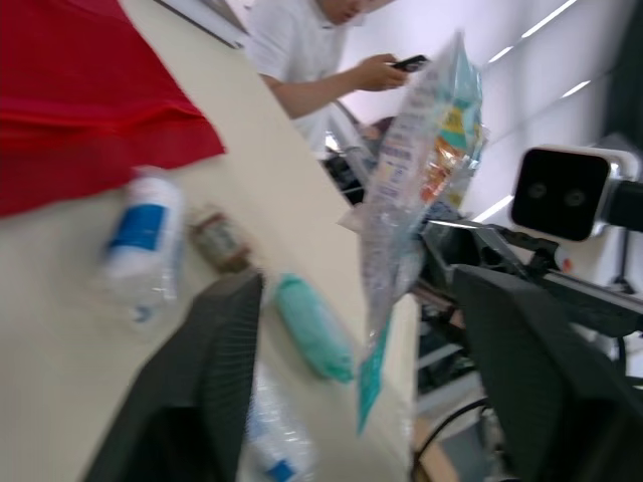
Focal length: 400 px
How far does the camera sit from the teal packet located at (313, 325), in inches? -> The range from the camera to the teal packet located at (313, 325) is 12.1 in.
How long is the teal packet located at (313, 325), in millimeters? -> Taking its longest dimension, the teal packet located at (313, 325) measures about 101 mm.
